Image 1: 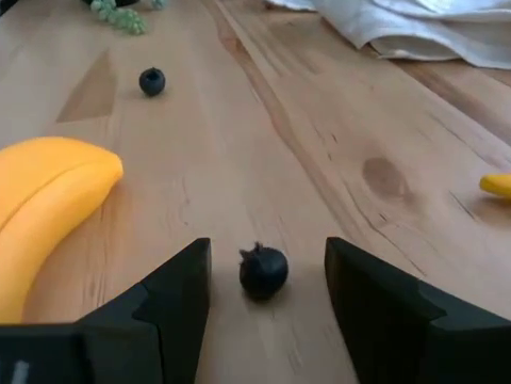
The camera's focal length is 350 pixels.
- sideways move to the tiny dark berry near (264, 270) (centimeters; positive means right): -0.4
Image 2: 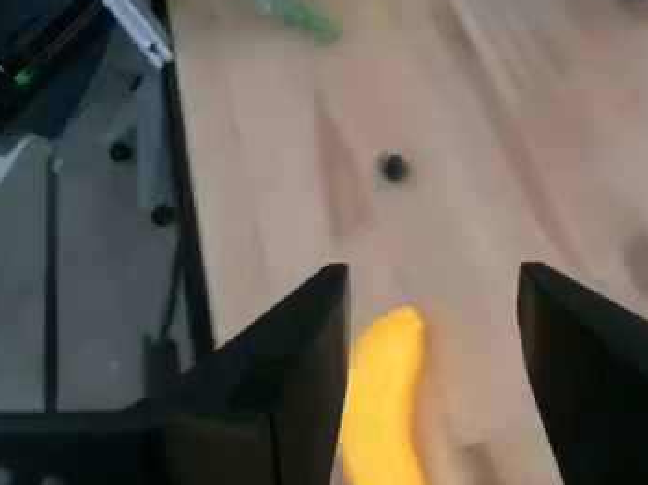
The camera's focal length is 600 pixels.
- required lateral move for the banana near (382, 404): left
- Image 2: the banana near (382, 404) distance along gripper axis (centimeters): 12.5
